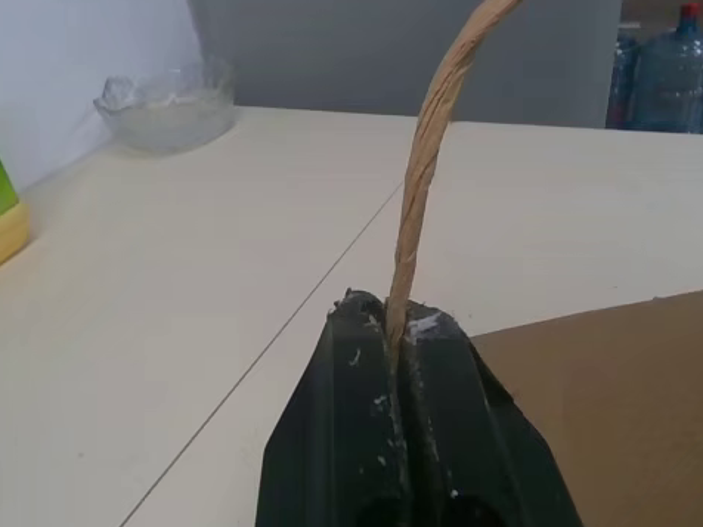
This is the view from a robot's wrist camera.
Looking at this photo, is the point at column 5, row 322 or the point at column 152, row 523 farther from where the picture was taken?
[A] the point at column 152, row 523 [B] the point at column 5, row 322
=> [B] the point at column 5, row 322
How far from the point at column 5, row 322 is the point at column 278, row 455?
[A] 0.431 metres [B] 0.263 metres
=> [A] 0.431 metres
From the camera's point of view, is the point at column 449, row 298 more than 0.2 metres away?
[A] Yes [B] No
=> [A] Yes
